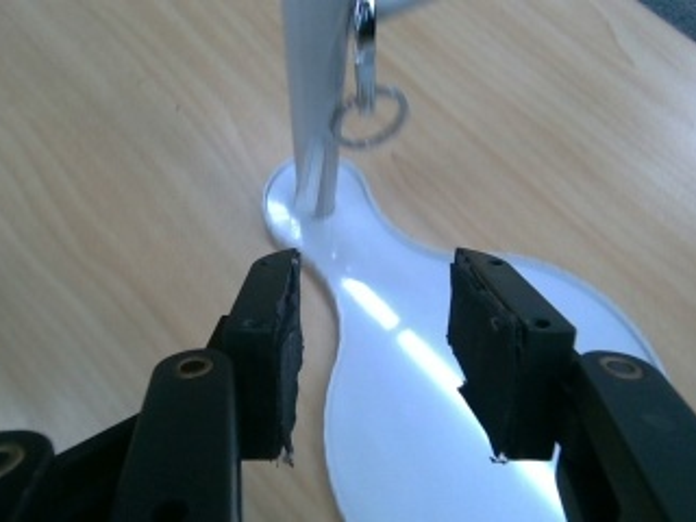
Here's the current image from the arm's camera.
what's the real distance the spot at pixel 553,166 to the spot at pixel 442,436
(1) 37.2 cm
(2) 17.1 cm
2
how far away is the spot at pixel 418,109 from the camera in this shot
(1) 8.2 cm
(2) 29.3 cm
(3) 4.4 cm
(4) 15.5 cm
2
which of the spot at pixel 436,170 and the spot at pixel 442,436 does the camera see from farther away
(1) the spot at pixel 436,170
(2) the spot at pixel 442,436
1
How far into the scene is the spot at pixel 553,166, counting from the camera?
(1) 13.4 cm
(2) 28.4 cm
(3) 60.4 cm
2
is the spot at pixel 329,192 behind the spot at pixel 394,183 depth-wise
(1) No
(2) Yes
1
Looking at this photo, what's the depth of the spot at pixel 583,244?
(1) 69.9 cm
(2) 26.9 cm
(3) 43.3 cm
2
